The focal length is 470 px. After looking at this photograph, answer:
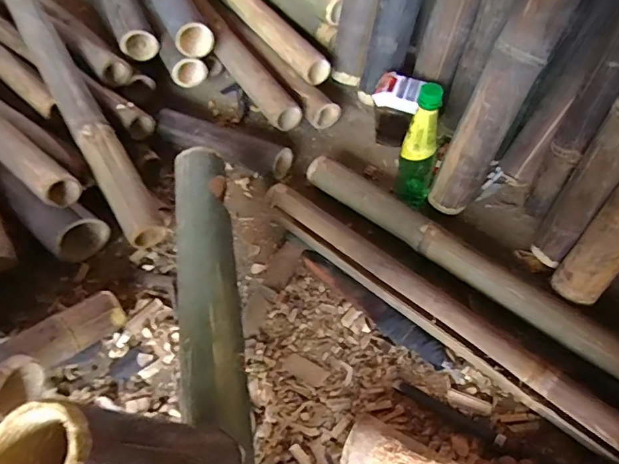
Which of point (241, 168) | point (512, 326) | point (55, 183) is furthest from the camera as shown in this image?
point (241, 168)

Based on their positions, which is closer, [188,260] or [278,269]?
[188,260]

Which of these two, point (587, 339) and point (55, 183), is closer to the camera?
point (587, 339)

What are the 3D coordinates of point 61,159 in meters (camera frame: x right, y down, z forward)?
(-0.361, -0.106, 0.744)

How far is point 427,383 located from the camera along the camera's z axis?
0.589 meters

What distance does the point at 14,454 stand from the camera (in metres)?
0.272

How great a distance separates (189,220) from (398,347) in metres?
0.312

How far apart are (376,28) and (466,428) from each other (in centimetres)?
63.4

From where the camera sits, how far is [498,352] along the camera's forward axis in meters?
0.547

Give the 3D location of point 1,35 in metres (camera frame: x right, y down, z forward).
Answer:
(-0.545, -0.352, 0.922)

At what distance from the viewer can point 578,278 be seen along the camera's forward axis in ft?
1.912

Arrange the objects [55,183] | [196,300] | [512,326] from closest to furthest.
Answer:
[196,300] → [512,326] → [55,183]

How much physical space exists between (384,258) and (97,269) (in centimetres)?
42.4

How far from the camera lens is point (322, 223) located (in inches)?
27.08

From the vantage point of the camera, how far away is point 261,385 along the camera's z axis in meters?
0.605

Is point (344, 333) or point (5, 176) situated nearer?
point (344, 333)

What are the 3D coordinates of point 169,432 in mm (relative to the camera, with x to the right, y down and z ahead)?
(-98, 143, 347)

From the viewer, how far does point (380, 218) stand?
695 millimetres

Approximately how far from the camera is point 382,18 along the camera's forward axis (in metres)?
0.776

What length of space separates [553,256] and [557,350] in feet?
0.447

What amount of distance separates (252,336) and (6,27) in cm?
73.7

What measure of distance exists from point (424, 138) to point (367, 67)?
0.938 feet

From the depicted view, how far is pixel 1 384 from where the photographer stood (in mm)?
469
